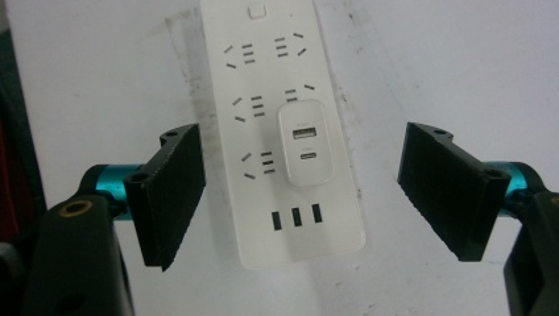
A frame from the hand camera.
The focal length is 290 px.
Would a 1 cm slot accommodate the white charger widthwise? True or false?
false
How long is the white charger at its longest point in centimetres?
Estimated 4.7 cm.
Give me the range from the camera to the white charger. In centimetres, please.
The camera is 15.4 cm from the white charger.
